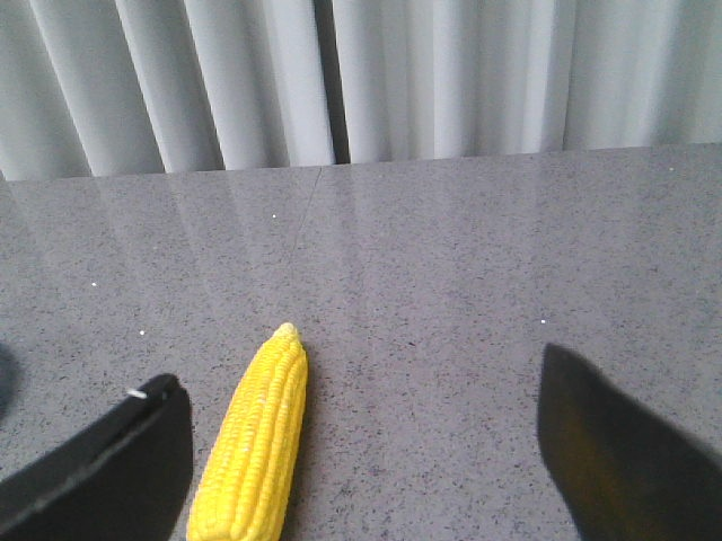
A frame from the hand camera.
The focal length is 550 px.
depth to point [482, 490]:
33 centimetres
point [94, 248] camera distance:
61 centimetres
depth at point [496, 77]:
70 centimetres
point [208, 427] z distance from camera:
39 centimetres
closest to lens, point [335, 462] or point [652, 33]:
Point [335, 462]
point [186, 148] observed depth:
78 centimetres
